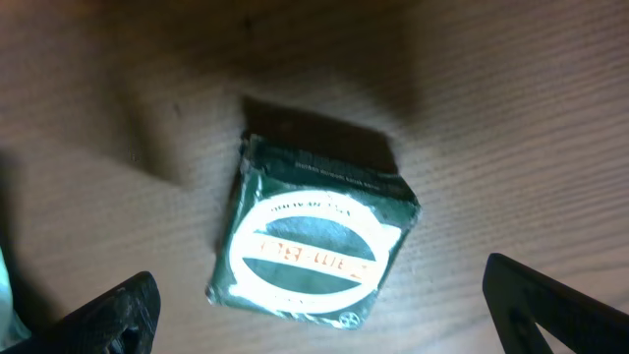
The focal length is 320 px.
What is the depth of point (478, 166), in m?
0.13
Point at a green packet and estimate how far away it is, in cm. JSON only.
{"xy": [326, 212], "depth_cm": 10.3}
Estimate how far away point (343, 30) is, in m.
0.11
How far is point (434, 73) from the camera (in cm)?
11.4
